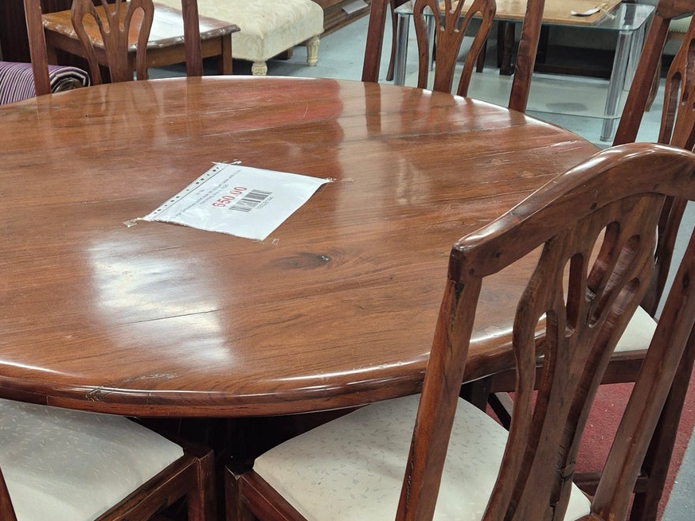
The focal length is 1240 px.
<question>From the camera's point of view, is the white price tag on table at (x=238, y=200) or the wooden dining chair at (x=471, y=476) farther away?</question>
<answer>The white price tag on table.</answer>
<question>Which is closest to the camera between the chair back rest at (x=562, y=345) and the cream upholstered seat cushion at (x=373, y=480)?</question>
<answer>The chair back rest.</answer>
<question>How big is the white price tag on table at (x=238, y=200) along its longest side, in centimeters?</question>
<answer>30.3cm.</answer>
